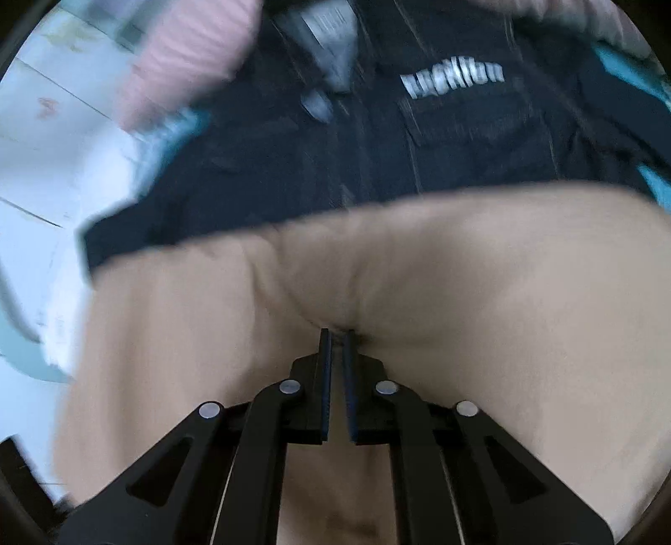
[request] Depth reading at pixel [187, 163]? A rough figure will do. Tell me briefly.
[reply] Looks like 0.28 metres.
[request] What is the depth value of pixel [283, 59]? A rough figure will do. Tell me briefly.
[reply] Close to 0.23 metres.
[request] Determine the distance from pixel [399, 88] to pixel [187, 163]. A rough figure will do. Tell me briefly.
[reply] roughly 0.27 metres
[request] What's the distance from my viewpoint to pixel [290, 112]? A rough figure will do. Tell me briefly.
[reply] Looks like 0.23 metres.
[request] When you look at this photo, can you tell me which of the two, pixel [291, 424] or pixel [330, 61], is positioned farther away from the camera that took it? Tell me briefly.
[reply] pixel [330, 61]
